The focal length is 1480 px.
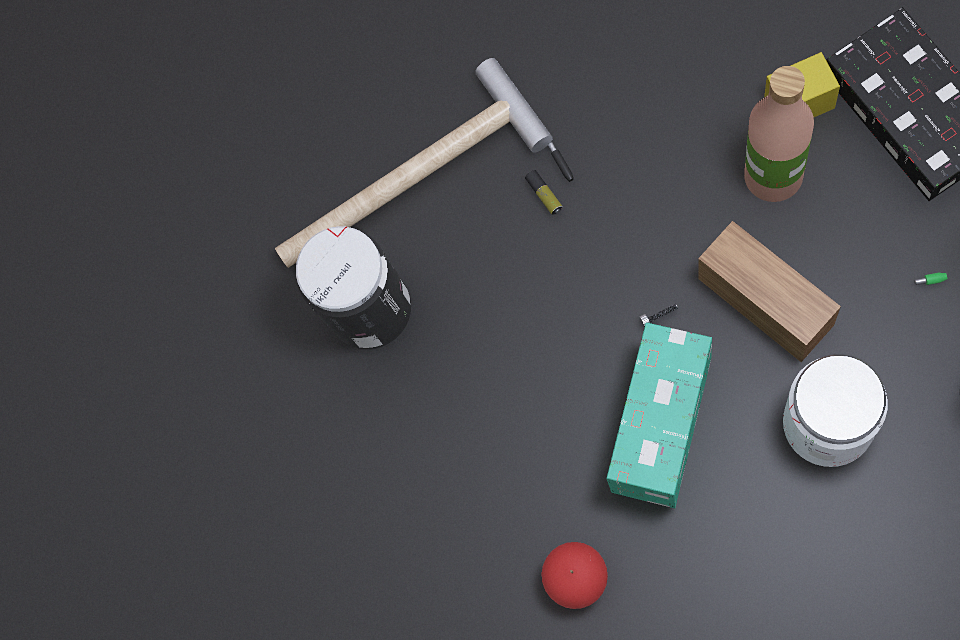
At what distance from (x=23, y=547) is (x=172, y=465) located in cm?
17.6

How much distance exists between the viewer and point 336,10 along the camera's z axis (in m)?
1.646

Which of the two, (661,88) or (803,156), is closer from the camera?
(803,156)

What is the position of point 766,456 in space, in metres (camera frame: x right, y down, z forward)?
(0.281, 0.134, 1.453)

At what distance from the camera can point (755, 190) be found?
1.509m

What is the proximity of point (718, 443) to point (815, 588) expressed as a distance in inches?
6.54

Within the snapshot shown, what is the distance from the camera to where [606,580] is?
1.410 metres

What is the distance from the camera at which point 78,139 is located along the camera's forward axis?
5.409 feet

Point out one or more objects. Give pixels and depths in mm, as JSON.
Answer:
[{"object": "box", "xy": [660, 415], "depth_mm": 1387}, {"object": "jar", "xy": [834, 410], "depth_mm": 1336}]

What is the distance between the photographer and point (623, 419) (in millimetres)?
1391

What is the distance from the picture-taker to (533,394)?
4.925 ft

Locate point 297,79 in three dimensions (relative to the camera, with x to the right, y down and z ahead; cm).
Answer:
(-20.1, -26.5, 163.1)

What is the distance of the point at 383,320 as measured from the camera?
1.466 m

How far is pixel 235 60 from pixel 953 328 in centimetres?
81.7

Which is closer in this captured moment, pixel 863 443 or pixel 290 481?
pixel 863 443

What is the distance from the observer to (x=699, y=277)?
1.501m

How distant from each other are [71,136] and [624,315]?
0.650 metres

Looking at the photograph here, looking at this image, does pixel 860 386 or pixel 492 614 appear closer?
pixel 860 386
